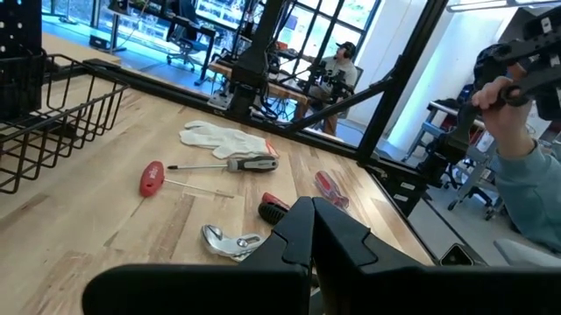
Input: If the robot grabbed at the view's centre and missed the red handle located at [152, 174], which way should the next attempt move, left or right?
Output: left
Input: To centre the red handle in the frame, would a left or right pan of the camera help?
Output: left
